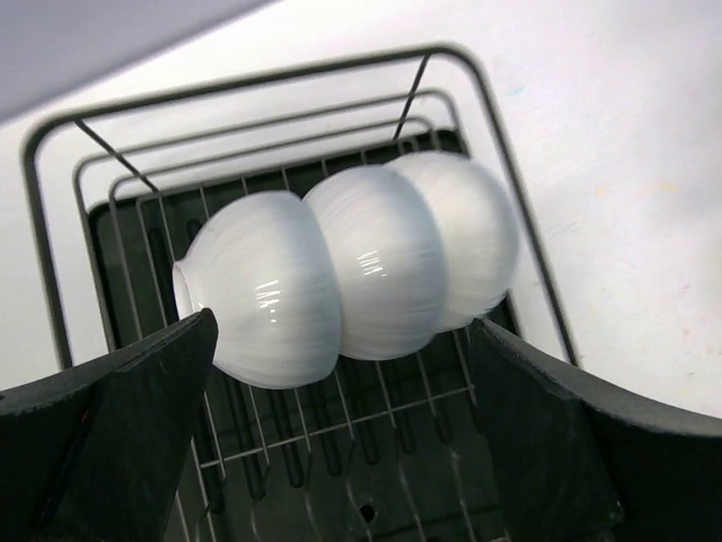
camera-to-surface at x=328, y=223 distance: 9.1 in
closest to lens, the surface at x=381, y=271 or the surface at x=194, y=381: The surface at x=194, y=381
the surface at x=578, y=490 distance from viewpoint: 3.0 in
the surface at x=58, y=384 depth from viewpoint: 3.3 in
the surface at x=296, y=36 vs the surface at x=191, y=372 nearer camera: The surface at x=191, y=372
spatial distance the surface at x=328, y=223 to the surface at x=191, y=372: 4.8 in
